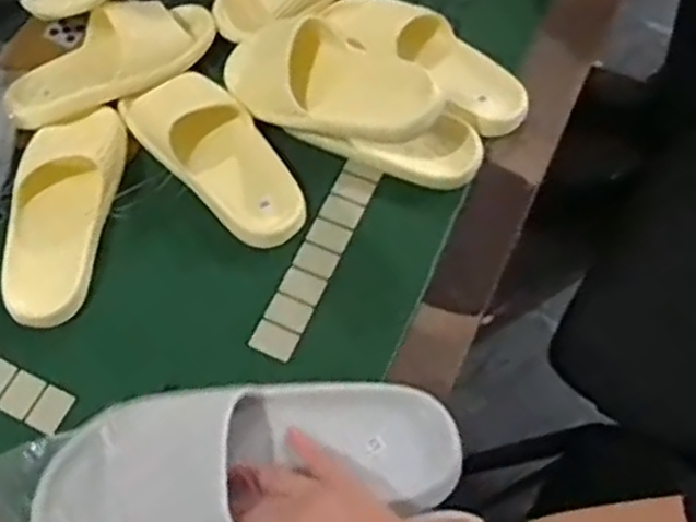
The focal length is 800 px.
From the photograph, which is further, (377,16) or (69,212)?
(377,16)

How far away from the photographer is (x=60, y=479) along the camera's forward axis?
1.709 ft

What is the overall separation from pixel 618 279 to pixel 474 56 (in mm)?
405

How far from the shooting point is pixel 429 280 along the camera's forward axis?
0.790 metres

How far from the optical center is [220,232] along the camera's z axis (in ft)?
2.566

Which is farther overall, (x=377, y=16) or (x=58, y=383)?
(x=377, y=16)

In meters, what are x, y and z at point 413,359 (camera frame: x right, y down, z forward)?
(0.056, 0.088, 0.755)

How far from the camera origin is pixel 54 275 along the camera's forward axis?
0.732m

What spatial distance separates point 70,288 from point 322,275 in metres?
0.239

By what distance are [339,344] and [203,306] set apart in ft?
0.432

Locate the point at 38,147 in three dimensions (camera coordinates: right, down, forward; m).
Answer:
(-0.310, -0.113, 0.761)

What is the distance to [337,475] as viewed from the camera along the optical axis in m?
0.530

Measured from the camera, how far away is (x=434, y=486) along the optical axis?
0.555 metres

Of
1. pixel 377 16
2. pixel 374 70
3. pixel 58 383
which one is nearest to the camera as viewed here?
pixel 58 383

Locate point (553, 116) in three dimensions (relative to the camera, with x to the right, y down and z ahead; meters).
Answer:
(0.222, -0.163, 0.914)

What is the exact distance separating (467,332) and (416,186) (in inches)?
6.39

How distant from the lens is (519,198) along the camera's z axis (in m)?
0.850

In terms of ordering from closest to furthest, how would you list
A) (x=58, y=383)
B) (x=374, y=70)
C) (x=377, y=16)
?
(x=58, y=383) → (x=374, y=70) → (x=377, y=16)

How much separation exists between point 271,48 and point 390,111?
0.167 metres

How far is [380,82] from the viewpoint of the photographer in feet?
2.487

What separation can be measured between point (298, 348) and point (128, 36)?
14.77 inches

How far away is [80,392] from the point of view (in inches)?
27.38

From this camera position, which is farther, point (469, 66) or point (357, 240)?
point (469, 66)
